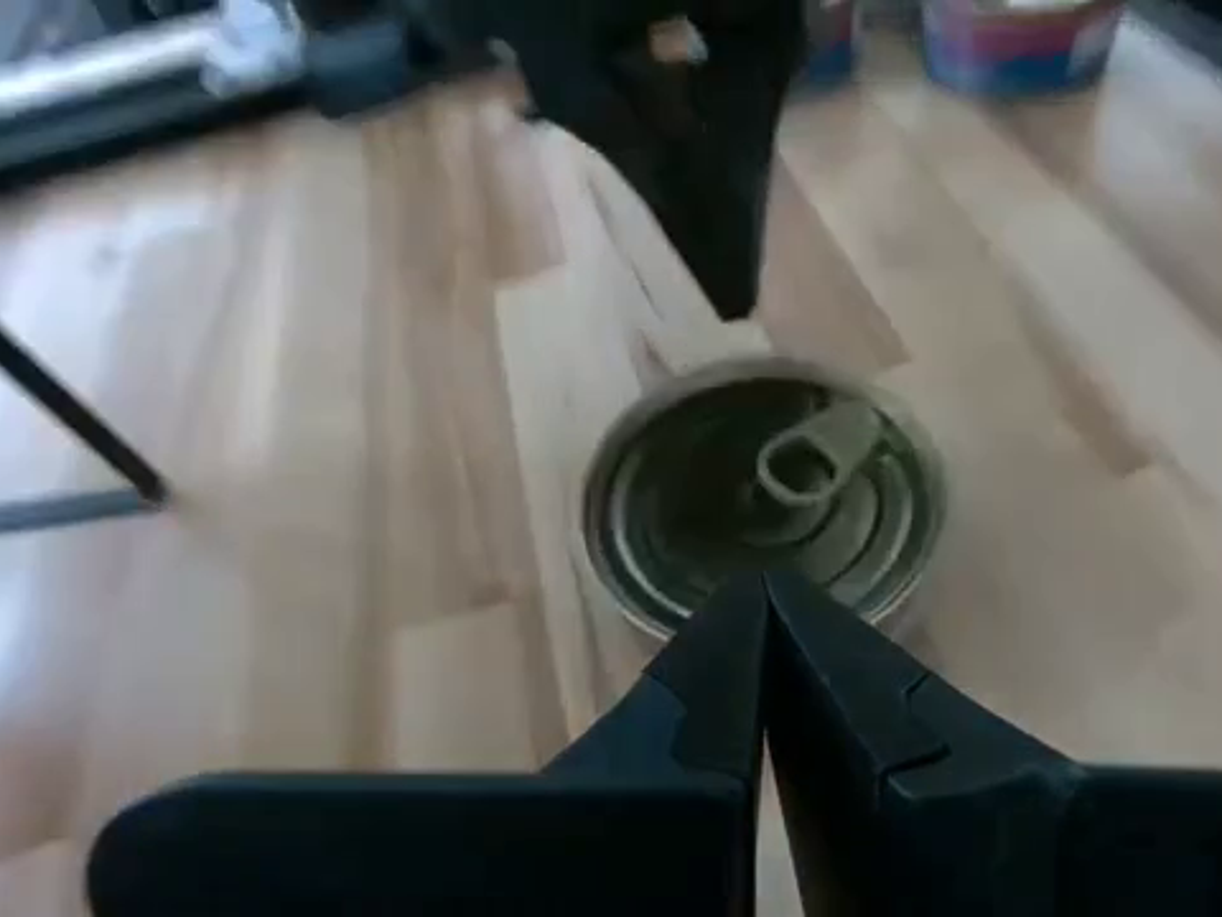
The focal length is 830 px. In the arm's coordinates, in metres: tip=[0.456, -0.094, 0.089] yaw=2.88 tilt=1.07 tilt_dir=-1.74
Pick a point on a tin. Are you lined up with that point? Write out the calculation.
Tin: pixel (762, 490)
Going straight down, the gripper lands at: (814, 840)
Offset right in the image ≈ -0.004 m
Offset up in the image ≈ 0.074 m
Image right, in the arm's axes = (cos(yaw), sin(yaw)) = (cos(2.88), sin(2.88)) = (-0.966, 0.259)
Image up, in the arm's axes = (-sin(yaw), cos(yaw)) = (-0.259, -0.966)
Move = offset right × image right + offset up × image up = -0.004 × (-0.966, 0.259) + 0.074 × (-0.259, -0.966) = (-0.015, -0.073) m
Goal = tip + move = (0.456, -0.094) + (-0.015, -0.073) = (0.441, -0.167) m
Length of the move = √((-0.015)² + (-0.073)²) = 0.075 m
Lined up (within 0.02 m)? 0.075 ≥ 0.02, so no
